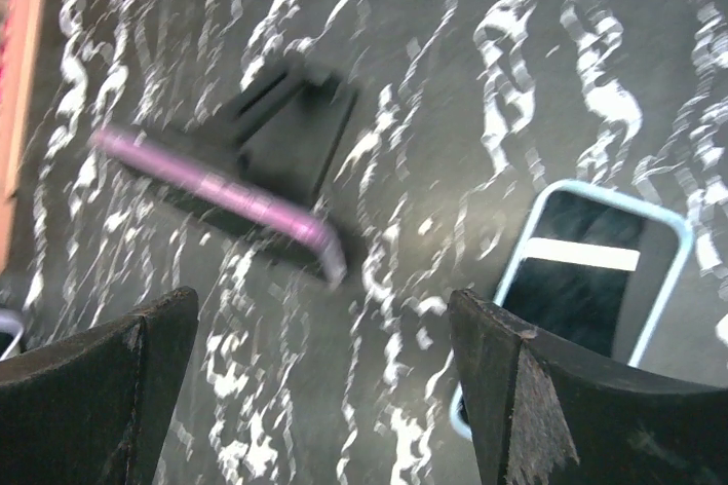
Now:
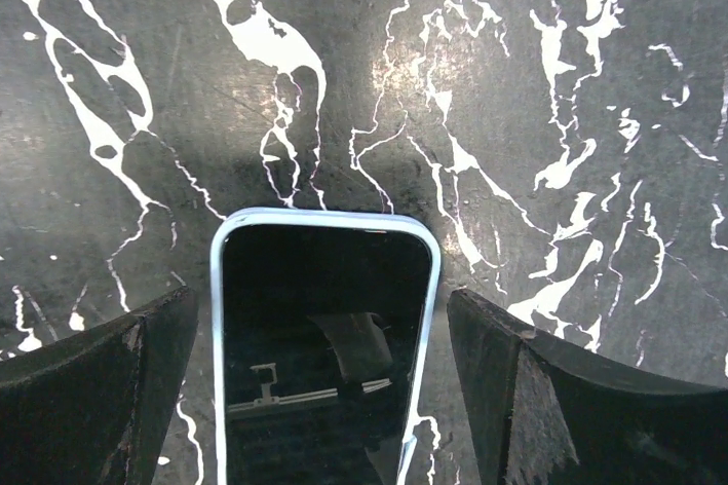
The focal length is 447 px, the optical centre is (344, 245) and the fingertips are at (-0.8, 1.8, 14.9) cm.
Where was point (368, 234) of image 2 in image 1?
[640, 217]
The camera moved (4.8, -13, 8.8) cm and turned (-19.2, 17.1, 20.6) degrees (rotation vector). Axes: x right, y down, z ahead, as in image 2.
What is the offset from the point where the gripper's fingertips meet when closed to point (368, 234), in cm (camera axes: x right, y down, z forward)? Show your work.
In image 1: (640, 217)
Lens distortion: small
With the camera's turn undone = (640, 217) rotated by (19.2, -17.1, -20.6) degrees = (445, -6)
Parallax in y = -6 - 234 = -240 px
Pixels from centre = -6 - 245 = -251 px
Depth = (focal length * move down - pixels from centre * move ahead) / parallax = (447 * (-13) - (-251) * 8.8) / (-240) = (-5811 - (-2208.8)) / (-240) = -3602.2 / (-240) = 15.0 cm
Right of the camera = (x - centre x) * depth / focal length = (368 - 344) * 15.0 / 447 = 0.8 cm
Down from the camera = (y - centre y) * depth / focal length = (234 - 245) * 15.0 / 447 = -0.4 cm
From the fingertips = (right, down, depth) - fingertips = (0.8, -0.4, 15.0) - (-0.8, 1.8, 14.9) = (1.6, -2.2, 0.1) cm
Is that point where the fingertips would close? no
